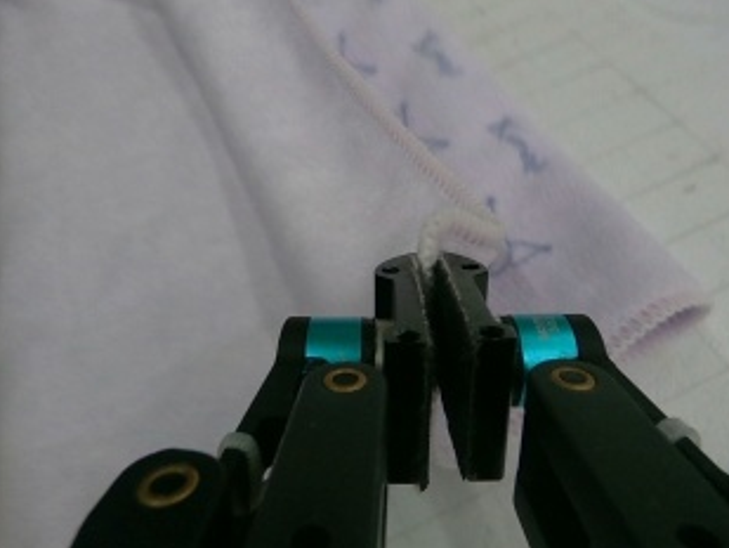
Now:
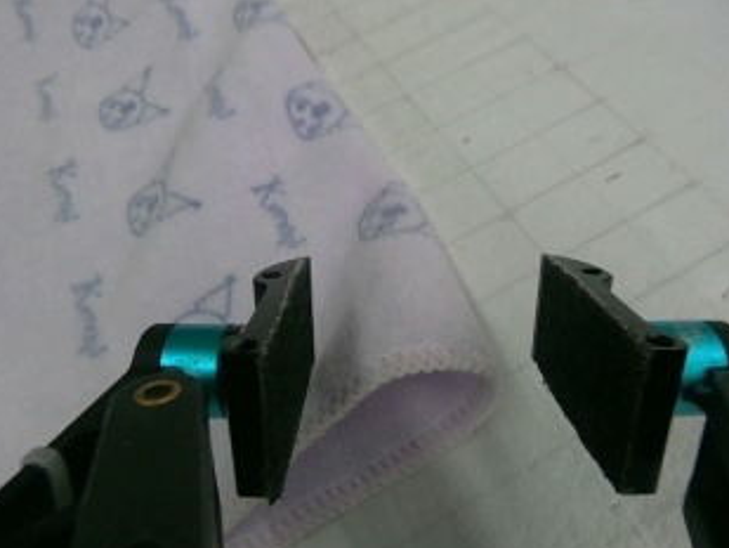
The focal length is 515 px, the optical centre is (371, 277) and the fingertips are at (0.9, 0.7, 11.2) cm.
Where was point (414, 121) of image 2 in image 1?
[522, 127]
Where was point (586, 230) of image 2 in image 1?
[665, 233]
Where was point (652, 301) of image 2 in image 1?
[725, 297]
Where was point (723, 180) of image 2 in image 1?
out of view
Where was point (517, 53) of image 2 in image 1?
[601, 75]
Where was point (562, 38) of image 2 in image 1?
[642, 66]
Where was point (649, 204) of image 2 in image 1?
[723, 214]
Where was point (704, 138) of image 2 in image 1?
out of view
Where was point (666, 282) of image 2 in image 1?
out of view
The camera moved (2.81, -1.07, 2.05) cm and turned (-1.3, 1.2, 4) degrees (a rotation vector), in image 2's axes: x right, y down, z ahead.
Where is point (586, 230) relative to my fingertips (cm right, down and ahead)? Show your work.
Match in image 1: (665, 233)
Lens distortion: small
Corrected for the turn = (665, 233) rotated by (1.3, -1.2, -4) degrees = (647, 202)
Shift in x = 647 - 586 = 61 px
Pixels from centre = 647 - 371 = 276 px
Depth = (focal length · move right - pixels from centre · move ahead) / shift = (515 · 2.81 - 276 · 2.05) / 61 = (1447.15 - 565.8) / 61 = 881.35 / 61 = 14.4 cm
Right of the camera = (x - centre x) · depth / focal length = (586 - 371) · 14.4 / 515 = 6.0 cm
Down from the camera = (y - centre y) · depth / focal length = (230 - 277) · 14.4 / 515 = -1.3 cm
From the fingertips = (right, down, depth) - fingertips = (6.0, -1.3, 14.4) - (0.9, 0.7, 11.2) = (5.1, -2.0, 3.2) cm
Between the fingers? no
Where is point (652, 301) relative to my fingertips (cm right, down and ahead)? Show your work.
Match in image 1: (725, 297)
Lens distortion: small
Corrected for the turn = (725, 297) rotated by (1.3, -1.2, -4) degrees = (709, 261)
Shift in x = 709 - 652 = 57 px
Pixels from centre = 709 - 371 = 338 px
Depth = (focal length · move right - pixels from centre · move ahead) / shift = (515 · 2.81 - 338 · 2.05) / 57 = (1447.15 - 692.9) / 57 = 754.25 / 57 = 13.2 cm
Right of the camera = (x - centre x) · depth / focal length = (652 - 371) · 13.2 / 515 = 7.2 cm
Down from the camera = (y - centre y) · depth / focal length = (301 - 277) · 13.2 / 515 = 0.6 cm
From the fingertips = (right, down, depth) - fingertips = (7.2, 0.6, 13.2) - (0.9, 0.7, 11.2) = (6.3, -0.1, 2.0) cm
Between the fingers? no
